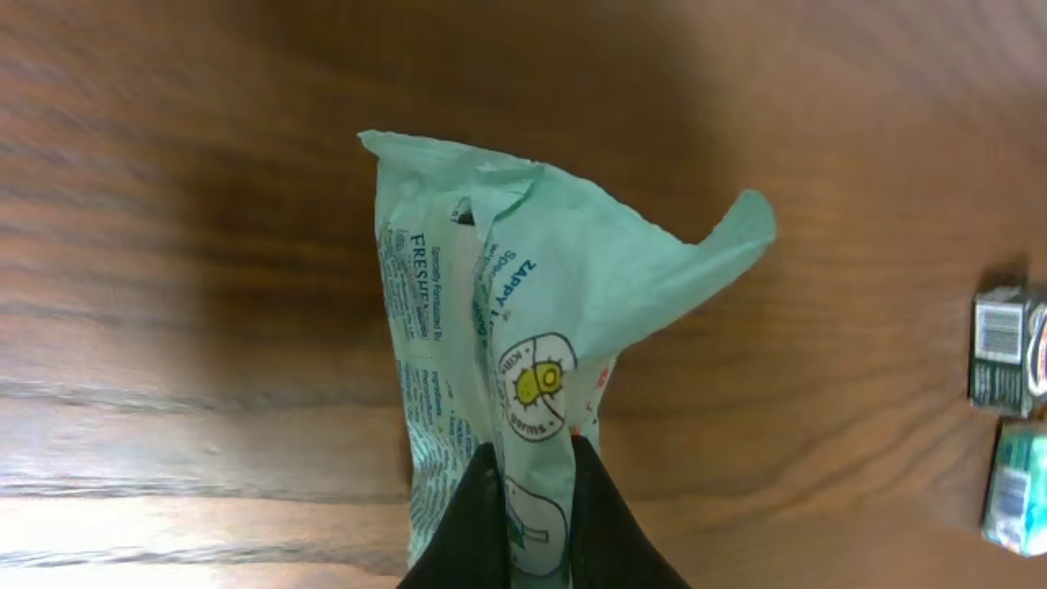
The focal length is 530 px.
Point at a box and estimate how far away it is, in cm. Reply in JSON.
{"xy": [1008, 337], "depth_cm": 28.8}
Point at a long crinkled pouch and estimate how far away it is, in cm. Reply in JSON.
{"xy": [535, 278], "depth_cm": 8.0}
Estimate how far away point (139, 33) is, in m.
0.098
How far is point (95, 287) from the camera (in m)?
0.100
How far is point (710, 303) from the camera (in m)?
0.187
